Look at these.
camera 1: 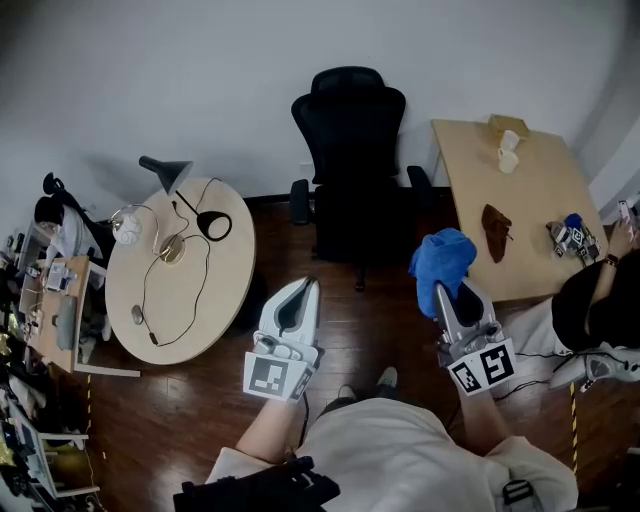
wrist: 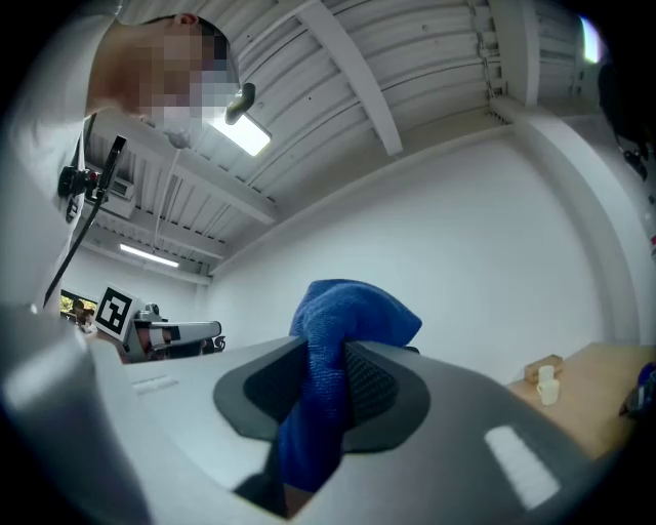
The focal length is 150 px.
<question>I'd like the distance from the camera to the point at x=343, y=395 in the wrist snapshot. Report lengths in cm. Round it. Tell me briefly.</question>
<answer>Looks like 8 centimetres.</answer>
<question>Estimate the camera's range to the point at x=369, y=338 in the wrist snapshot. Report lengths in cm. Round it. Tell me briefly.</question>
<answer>I'd say 11 centimetres.</answer>
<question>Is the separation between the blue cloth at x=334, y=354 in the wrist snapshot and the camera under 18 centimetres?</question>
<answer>yes</answer>
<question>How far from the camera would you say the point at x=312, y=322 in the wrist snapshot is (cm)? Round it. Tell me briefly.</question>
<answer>Estimated at 10 centimetres.</answer>
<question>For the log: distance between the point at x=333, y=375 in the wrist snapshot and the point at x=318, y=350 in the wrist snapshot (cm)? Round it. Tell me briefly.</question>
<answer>That's roughly 2 centimetres.</answer>
